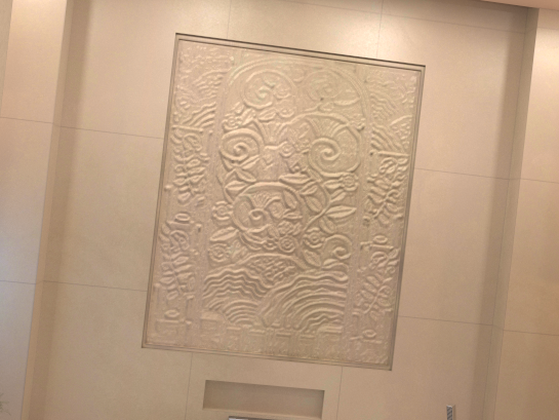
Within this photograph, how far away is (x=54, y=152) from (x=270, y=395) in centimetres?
136

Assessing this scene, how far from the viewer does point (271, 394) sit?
391cm

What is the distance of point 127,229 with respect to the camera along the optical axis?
383 cm

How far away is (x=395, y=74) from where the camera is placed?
3917mm

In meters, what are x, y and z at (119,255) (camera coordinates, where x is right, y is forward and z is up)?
(-0.66, 3.83, -0.19)

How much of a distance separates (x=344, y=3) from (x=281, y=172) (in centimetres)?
76

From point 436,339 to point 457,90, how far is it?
108 centimetres

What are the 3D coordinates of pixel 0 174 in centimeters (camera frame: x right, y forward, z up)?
(-110, 365, 14)

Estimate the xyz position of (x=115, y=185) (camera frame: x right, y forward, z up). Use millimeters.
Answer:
(-680, 3828, 102)

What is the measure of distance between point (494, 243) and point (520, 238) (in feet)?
0.55

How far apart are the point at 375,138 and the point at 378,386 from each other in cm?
107

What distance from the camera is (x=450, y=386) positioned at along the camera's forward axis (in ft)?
12.8

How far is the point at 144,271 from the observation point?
3.84 metres

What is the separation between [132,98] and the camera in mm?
3830

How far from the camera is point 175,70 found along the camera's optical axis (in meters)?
3.87

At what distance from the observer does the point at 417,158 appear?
12.8 feet

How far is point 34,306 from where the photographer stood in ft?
12.1

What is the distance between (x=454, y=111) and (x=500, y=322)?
93cm
